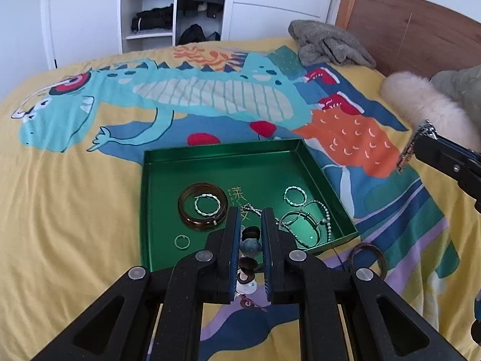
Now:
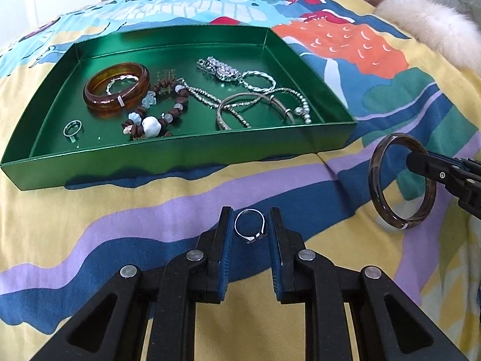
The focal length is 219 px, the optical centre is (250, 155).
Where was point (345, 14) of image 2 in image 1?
[355, 98]
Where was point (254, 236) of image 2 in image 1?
hidden
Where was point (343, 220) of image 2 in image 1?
hidden
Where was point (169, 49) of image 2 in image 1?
[228, 160]
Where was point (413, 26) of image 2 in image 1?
[411, 117]
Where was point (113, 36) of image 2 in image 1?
[184, 149]
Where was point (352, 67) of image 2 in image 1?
[359, 171]
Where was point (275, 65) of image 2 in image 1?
[305, 172]
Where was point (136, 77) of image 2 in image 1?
[215, 197]
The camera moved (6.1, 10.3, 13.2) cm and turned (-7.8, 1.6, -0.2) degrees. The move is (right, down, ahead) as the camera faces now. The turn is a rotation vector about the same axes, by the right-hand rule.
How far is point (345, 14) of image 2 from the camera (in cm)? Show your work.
Same point in image 1: (355, 98)
Lens distortion: too large to triangulate
Depth by eye ~ 40.3 cm
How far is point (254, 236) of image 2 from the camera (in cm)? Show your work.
Same point in image 1: hidden, so can't triangulate
Depth by eye ~ 12.9 cm
